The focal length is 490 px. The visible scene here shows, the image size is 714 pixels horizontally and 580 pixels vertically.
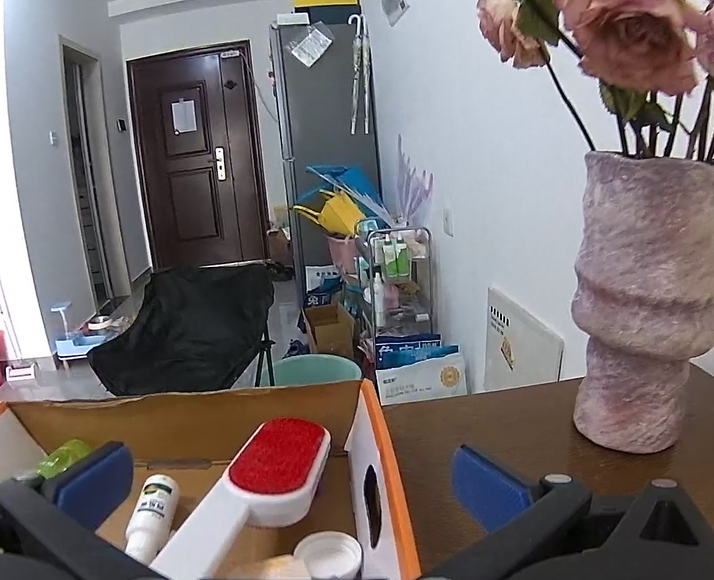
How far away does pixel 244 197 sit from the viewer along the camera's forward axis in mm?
4395

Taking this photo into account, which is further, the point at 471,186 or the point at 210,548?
the point at 471,186

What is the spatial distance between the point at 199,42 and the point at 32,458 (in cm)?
447.2

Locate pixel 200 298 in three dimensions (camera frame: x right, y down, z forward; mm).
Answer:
(-515, 24, 1570)

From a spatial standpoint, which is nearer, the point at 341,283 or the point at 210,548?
the point at 210,548

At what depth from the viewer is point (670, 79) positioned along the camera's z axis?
177mm

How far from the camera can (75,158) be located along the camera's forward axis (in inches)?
119.34

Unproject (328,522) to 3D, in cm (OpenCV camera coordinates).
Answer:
(-1.7, 16.0, 31.3)

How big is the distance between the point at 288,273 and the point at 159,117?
196.0cm

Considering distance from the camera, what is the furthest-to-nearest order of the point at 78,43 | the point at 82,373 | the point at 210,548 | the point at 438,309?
the point at 78,43, the point at 82,373, the point at 438,309, the point at 210,548

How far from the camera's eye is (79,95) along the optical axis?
314.0 centimetres

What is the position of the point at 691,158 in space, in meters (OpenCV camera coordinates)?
(0.239, -0.097, 0.281)

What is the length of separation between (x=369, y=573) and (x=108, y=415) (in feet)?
0.818

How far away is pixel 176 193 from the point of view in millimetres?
4294

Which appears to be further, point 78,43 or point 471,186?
point 78,43

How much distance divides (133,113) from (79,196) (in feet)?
4.468

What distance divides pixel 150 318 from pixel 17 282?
4.351ft

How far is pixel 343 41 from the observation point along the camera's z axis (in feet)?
8.530

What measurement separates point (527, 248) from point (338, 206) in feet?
4.792

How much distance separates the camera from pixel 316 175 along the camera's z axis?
270.8cm

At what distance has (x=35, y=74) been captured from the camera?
7.503 ft

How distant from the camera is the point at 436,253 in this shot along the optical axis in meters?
1.893

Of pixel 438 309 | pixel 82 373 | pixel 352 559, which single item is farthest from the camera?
pixel 82 373
